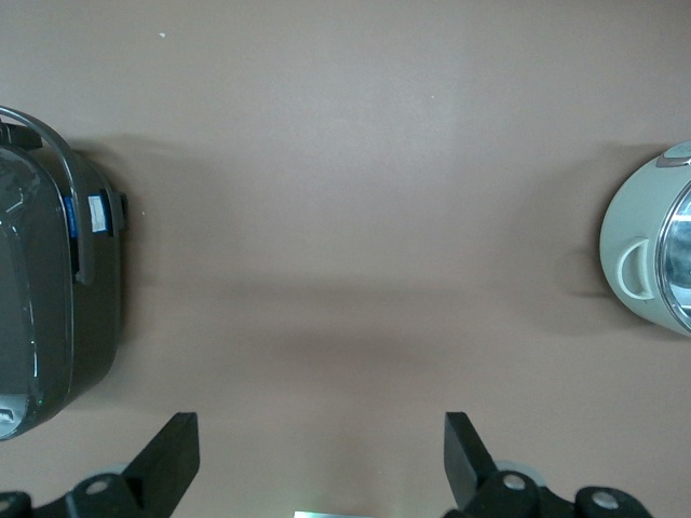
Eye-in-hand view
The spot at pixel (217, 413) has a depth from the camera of 66 cm.
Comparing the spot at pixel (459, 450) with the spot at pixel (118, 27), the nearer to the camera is the spot at pixel (459, 450).
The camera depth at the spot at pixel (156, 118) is 58 cm.
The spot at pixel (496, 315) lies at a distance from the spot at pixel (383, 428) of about 25 cm.
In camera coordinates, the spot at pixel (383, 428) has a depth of 65 cm.
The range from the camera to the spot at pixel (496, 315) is 61 cm.
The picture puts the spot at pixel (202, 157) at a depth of 59 cm.
